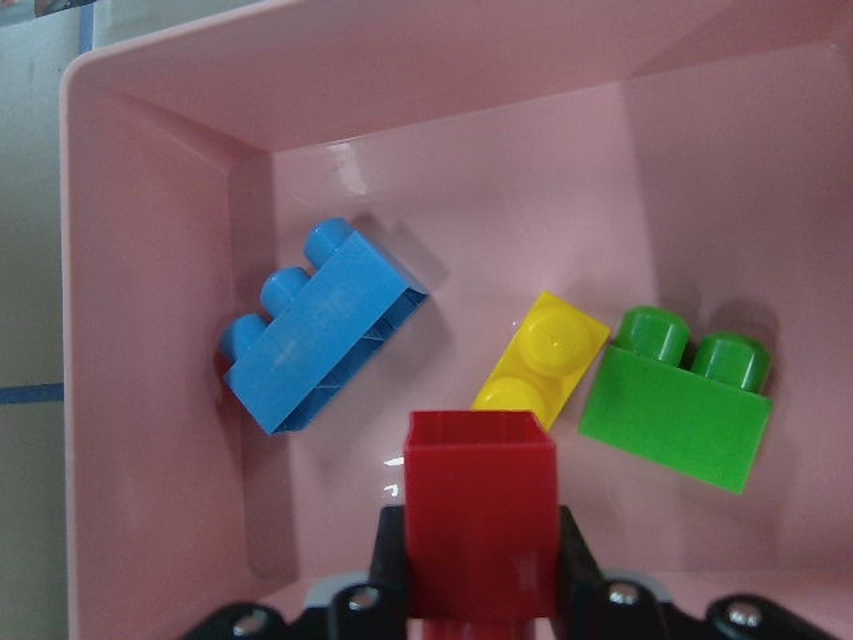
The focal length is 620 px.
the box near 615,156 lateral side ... right
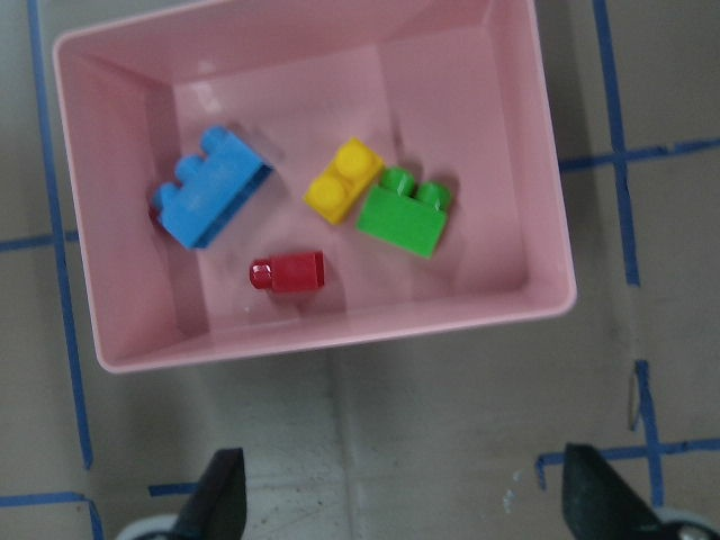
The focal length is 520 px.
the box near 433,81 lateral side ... right
